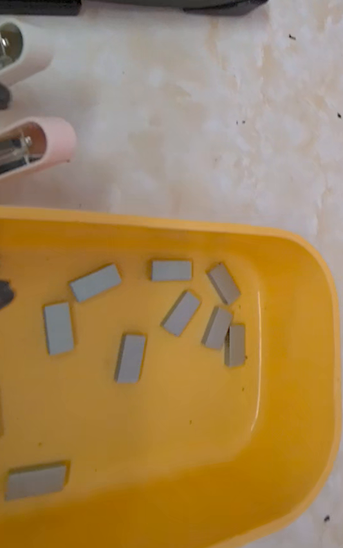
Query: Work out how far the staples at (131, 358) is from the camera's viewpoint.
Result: approximately 28.1 centimetres
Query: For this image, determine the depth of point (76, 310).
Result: approximately 27.2 centimetres
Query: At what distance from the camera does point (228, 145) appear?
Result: approximately 31.7 centimetres
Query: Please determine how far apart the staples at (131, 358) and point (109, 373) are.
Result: approximately 1.5 centimetres
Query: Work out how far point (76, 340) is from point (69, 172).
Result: approximately 9.9 centimetres
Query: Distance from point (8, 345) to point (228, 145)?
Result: approximately 18.9 centimetres
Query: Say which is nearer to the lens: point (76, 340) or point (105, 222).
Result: point (105, 222)
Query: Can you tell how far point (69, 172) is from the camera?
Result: approximately 26.9 centimetres
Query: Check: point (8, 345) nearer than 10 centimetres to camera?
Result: nope
